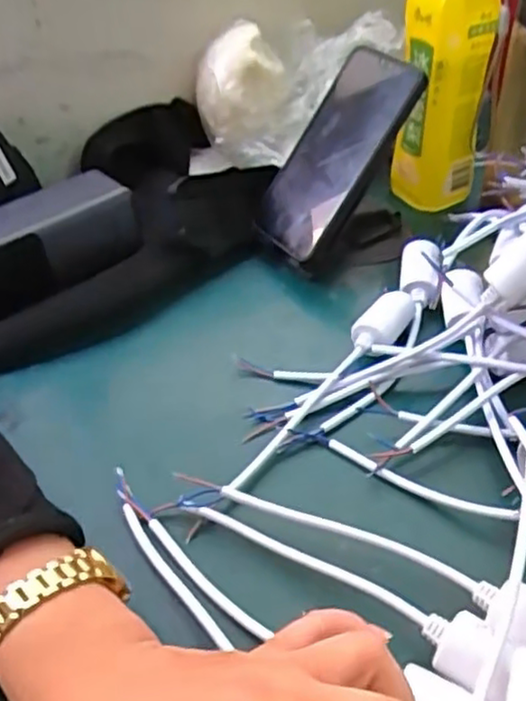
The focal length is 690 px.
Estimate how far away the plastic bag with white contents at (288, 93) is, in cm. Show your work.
Opposite edges: (203, 55), (401, 55)
Actual span ≈ 16.7 cm
Span in pixels = 401 - 203 = 198 px
Depth = focal length * actual span / span in pixels = 690 * 16.7 / 198 = 58.2 cm
